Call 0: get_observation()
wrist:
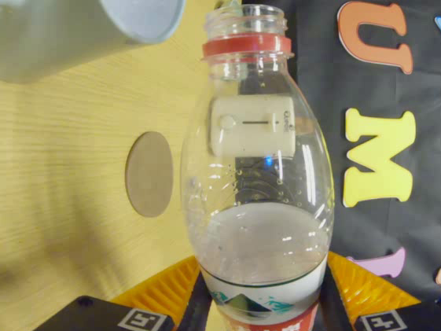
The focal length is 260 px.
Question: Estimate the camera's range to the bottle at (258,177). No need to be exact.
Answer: 0.08 meters.

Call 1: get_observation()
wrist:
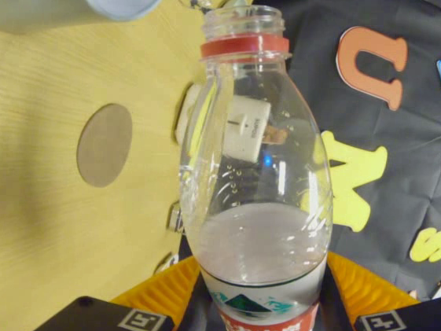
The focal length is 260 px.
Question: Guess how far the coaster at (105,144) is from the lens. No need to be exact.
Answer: 0.28 meters.

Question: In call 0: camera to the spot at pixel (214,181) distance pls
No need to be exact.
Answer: 0.09 meters.

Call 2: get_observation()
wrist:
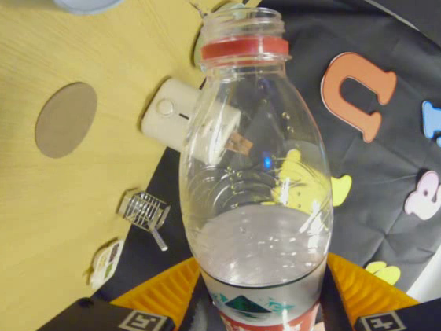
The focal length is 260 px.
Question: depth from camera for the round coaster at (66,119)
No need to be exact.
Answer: 0.27 meters.

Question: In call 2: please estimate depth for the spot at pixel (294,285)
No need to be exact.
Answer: 0.09 meters.

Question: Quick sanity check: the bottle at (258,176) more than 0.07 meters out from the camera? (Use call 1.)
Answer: Yes.

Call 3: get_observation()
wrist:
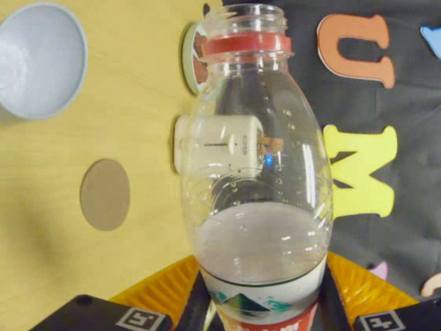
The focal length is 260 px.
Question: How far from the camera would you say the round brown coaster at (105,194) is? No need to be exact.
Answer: 0.32 meters.

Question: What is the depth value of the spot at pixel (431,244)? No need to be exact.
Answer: 0.73 meters.

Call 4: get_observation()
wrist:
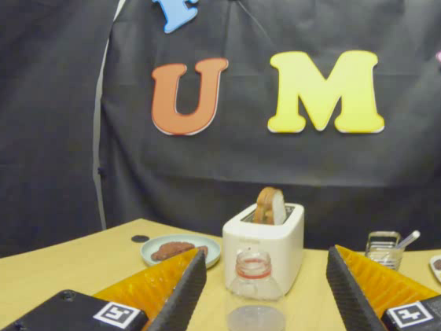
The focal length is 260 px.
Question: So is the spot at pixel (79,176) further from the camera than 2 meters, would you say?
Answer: No.

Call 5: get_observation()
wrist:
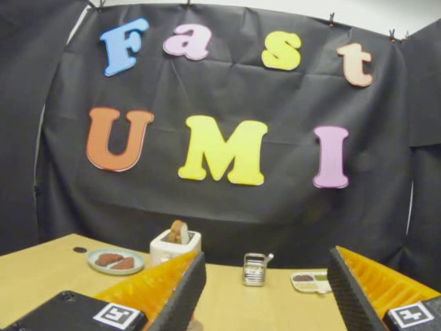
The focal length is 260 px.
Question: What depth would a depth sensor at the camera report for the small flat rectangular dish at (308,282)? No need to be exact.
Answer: 0.71 meters.

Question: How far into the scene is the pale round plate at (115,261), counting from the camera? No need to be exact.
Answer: 0.78 meters.

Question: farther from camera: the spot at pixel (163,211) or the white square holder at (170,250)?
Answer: The spot at pixel (163,211).

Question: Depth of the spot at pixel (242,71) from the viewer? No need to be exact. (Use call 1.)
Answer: 0.09 meters.

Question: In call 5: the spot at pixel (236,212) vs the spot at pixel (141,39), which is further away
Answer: The spot at pixel (141,39).

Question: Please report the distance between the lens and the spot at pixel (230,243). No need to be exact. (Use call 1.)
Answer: 0.09 meters.

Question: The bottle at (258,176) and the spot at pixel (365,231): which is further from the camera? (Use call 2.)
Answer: The spot at pixel (365,231).

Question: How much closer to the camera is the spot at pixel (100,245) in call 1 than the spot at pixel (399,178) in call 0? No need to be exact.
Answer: 0.44 meters.

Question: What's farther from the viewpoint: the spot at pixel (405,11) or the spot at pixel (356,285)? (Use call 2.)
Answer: The spot at pixel (405,11).

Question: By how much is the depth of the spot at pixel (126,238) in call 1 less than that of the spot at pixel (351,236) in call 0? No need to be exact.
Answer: 0.40 meters.

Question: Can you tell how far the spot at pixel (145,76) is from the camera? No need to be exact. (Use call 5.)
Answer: 1.16 meters.

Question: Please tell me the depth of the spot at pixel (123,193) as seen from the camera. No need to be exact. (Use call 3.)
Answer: 0.36 meters.

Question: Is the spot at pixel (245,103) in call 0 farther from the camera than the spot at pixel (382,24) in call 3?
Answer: No.

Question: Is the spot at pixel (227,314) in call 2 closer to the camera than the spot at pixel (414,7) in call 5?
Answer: Yes.

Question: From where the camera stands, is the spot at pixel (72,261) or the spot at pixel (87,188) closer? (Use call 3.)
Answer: The spot at pixel (72,261).

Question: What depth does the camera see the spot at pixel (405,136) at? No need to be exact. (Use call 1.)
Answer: 0.78 meters.

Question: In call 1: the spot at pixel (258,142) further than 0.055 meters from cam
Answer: Yes.

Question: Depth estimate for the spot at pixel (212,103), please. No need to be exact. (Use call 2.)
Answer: 0.09 meters.

